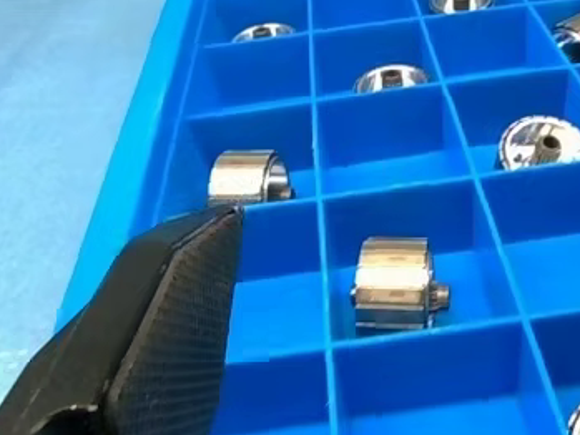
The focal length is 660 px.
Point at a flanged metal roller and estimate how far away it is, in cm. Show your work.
Pixel: (245, 176)
Edges: (210, 178), (288, 175)
Apparent size = sqrt((288 - 210)**2 + (178 - 175)**2) = 78 px
True size ~ 2.8 cm
Depth = focal length * true size / apparent size = 660 * 2.8 / 78 = 23.7 cm
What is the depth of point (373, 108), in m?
0.26
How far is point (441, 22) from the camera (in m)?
0.29
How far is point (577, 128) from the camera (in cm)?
24.8
